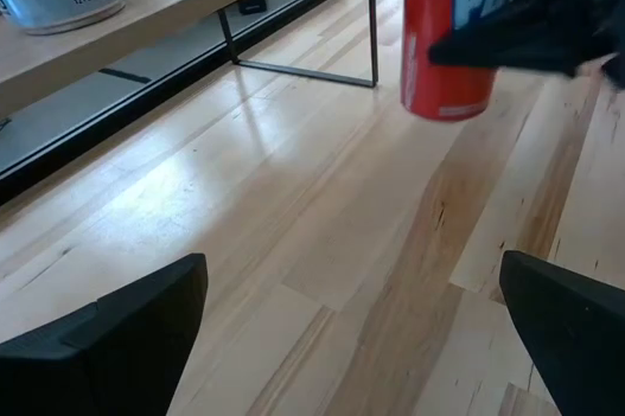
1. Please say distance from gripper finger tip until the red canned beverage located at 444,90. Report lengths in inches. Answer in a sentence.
The red canned beverage located at 444,90 lies roughly 7.3 inches from the fingertips.
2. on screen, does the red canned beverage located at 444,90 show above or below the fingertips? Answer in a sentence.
The red canned beverage located at 444,90 appears above the fingertips in the picture.
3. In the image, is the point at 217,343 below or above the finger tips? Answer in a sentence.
The point at 217,343 appears below the finger tips in the image.
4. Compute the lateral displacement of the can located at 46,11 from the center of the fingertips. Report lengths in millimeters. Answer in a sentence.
Compared with the fingertips, the can located at 46,11 sits off to the side by 133 millimeters left.
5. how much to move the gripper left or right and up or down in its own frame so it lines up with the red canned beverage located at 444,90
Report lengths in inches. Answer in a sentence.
The in-plane displacement from the gripper axis to the red canned beverage located at 444,90 amounts to 2.8 inches right and 1.6 inches up.
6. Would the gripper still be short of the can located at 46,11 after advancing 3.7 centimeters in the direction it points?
Yes
